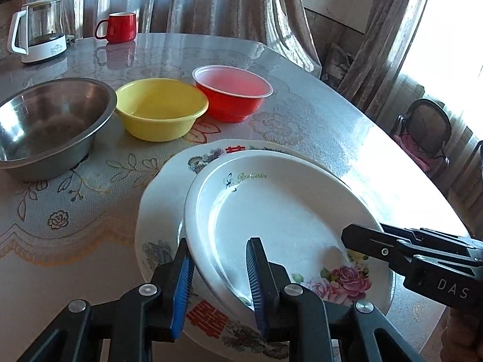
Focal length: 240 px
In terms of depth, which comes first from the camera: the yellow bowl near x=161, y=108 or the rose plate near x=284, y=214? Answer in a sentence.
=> Looking at the yellow bowl near x=161, y=108 and the rose plate near x=284, y=214, the camera sits closer to the rose plate.
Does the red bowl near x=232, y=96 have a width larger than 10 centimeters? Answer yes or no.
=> no
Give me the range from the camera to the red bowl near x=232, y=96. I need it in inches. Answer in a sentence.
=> Looking through the camera, the red bowl near x=232, y=96 is about 10.8 inches away.
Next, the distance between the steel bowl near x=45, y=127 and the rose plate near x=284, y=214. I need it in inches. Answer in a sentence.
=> A straight line from the steel bowl near x=45, y=127 to the rose plate near x=284, y=214 would be 11.1 inches long.
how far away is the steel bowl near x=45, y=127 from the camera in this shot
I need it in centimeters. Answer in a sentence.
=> Measured from the camera, the steel bowl near x=45, y=127 is 22.6 centimeters away.
